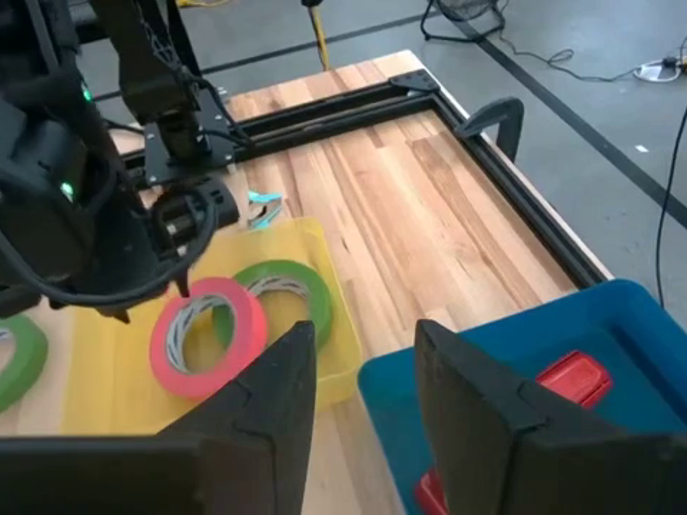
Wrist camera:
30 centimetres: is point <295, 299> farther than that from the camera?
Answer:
yes
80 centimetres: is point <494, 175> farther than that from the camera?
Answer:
no
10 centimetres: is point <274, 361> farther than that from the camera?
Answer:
no
